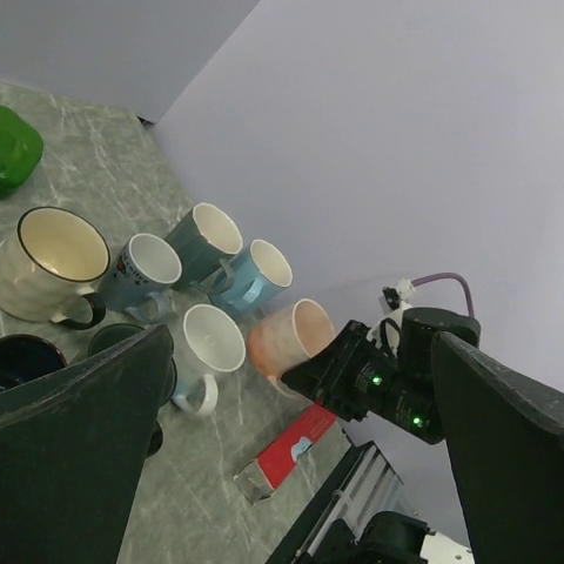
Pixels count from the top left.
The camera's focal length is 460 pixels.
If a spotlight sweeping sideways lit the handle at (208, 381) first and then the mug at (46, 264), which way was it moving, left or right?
left

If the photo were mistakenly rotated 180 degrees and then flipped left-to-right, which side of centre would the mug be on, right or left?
left

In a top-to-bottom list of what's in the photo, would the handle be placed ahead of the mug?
no

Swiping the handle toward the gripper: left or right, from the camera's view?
right

